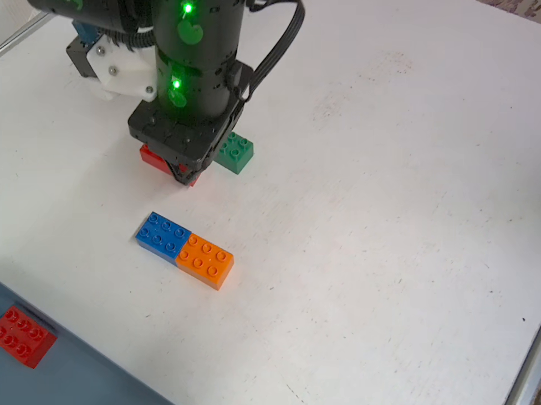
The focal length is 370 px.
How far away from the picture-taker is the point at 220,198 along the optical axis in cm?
40.5

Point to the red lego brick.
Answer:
(153, 156)

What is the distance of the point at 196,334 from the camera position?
0.330 metres

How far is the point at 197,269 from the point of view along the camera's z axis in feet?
1.135

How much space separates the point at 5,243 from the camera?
0.368 metres

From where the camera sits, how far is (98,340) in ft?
1.058

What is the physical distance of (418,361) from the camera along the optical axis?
32.9cm

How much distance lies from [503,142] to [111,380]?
18.48 inches

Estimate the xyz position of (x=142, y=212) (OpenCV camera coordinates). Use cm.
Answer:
(-14.1, 1.1, 39.4)

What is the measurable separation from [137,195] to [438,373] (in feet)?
1.097

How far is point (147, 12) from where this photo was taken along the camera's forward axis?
22.3 cm

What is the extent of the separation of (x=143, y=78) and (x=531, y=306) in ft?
1.258

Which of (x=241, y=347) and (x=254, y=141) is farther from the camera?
(x=254, y=141)

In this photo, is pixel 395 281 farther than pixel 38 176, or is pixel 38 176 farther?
pixel 38 176

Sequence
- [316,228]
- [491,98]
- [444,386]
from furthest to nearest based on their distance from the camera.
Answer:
[491,98], [316,228], [444,386]

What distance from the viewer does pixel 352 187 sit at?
0.418 m

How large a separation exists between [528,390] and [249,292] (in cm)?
24.4

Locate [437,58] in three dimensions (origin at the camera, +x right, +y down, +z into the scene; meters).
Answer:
(0.204, -0.165, 0.520)
